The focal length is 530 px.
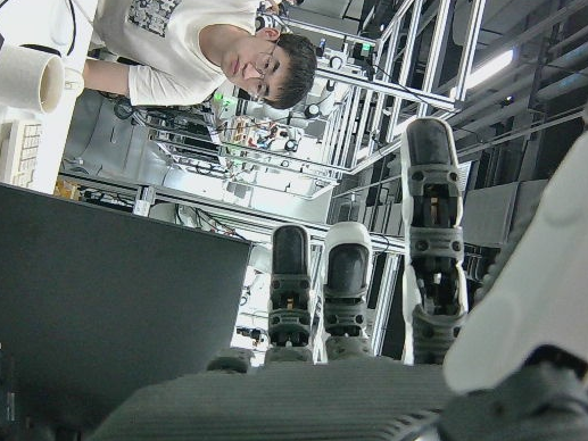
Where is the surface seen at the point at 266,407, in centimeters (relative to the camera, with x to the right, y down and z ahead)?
(-0.5, 3.7, 10.4)

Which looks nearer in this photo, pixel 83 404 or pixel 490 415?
pixel 490 415

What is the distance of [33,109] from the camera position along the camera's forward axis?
74.5 cm

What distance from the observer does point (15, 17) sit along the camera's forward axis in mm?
794

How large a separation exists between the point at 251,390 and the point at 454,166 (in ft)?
0.362

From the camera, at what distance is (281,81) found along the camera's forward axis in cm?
141.7

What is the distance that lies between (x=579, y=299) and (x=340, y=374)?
56 millimetres

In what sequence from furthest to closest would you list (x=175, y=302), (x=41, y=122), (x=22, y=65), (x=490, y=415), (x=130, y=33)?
(x=130, y=33) → (x=41, y=122) → (x=22, y=65) → (x=175, y=302) → (x=490, y=415)

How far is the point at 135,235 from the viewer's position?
0.520 meters

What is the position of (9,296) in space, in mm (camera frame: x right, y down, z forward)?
(-292, 78, 545)

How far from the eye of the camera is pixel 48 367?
1.873 ft

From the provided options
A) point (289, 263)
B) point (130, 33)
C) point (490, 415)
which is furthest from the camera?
point (130, 33)

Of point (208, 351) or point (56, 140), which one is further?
point (56, 140)

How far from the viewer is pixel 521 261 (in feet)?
0.295

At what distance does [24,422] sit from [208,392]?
1.969 ft

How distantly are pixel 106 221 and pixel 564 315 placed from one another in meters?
0.491

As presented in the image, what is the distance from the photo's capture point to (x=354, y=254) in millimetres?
215

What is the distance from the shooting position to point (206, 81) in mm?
1530

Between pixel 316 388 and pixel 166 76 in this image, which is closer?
pixel 316 388

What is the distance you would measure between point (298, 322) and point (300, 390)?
100 millimetres

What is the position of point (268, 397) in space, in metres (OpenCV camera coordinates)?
(-0.005, 0.037, 0.109)

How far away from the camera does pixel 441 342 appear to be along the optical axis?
176mm

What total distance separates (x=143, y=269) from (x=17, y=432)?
0.878 ft
